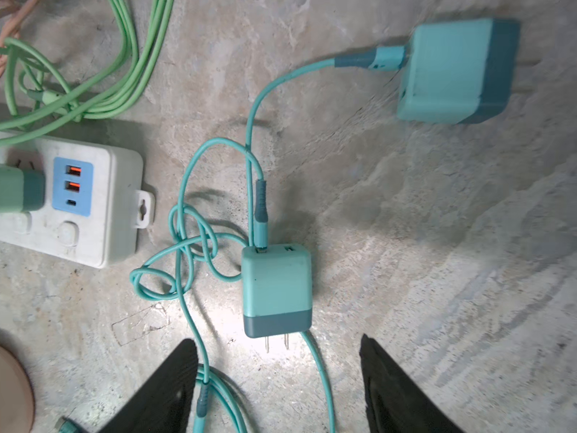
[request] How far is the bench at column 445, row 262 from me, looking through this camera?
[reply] roughly 0.153 m
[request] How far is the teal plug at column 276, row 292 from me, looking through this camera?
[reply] roughly 0.138 m
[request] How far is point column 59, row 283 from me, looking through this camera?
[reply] roughly 0.202 m
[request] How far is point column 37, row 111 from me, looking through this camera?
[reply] roughly 0.138 m
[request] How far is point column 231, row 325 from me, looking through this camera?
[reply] roughly 0.179 m
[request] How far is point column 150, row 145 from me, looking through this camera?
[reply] roughly 0.177 m
